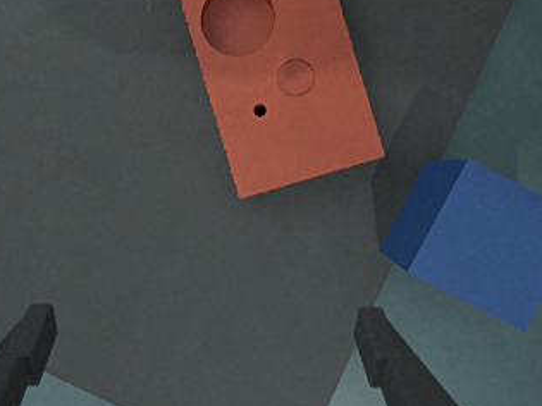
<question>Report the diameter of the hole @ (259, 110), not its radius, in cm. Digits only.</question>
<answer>0.7</answer>
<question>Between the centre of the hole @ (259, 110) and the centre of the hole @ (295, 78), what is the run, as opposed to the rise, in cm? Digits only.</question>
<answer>2.5</answer>
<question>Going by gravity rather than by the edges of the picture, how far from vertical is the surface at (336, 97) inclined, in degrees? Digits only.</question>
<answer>90</answer>
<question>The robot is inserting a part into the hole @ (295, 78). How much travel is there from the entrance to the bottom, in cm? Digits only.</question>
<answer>0.3</answer>
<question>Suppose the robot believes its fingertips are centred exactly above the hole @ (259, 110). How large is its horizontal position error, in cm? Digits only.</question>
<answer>7.4</answer>
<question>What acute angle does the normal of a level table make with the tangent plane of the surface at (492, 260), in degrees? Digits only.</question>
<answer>90</answer>
